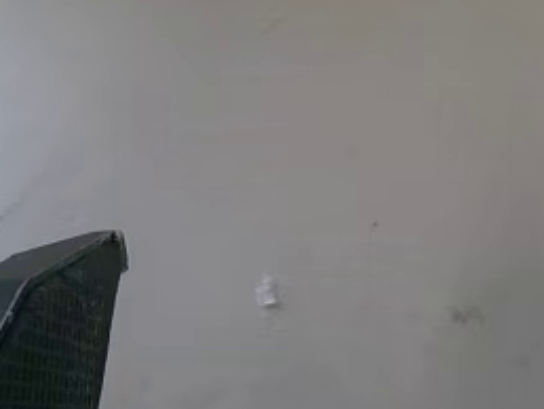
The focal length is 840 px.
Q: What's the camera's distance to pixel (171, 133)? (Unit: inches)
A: about 6.3 in
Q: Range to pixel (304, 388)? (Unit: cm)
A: about 12.2 cm
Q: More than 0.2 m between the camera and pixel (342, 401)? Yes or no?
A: no
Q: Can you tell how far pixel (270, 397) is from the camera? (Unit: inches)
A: about 4.8 in
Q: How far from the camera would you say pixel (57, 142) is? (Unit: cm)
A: about 16.2 cm
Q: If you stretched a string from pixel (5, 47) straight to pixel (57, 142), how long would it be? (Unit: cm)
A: about 3.5 cm
